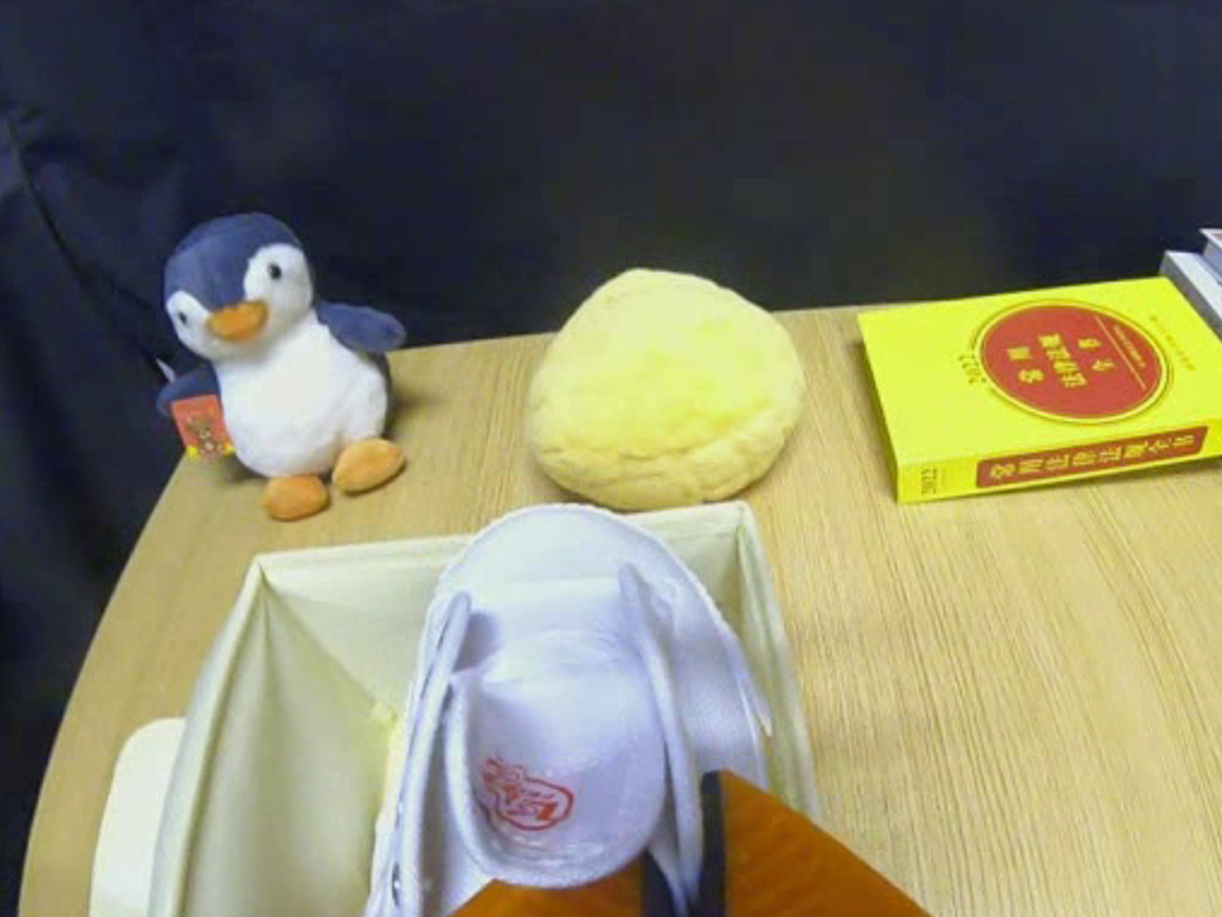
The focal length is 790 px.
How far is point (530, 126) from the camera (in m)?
0.608
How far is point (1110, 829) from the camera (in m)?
0.299
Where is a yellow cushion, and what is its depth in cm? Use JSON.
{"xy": [662, 386], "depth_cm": 42.3}
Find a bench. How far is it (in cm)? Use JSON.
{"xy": [1187, 718], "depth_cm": 33.6}
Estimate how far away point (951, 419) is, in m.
0.468
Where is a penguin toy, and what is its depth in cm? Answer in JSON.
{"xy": [277, 367], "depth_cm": 47.3}
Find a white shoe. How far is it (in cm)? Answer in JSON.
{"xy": [559, 718], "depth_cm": 14.2}
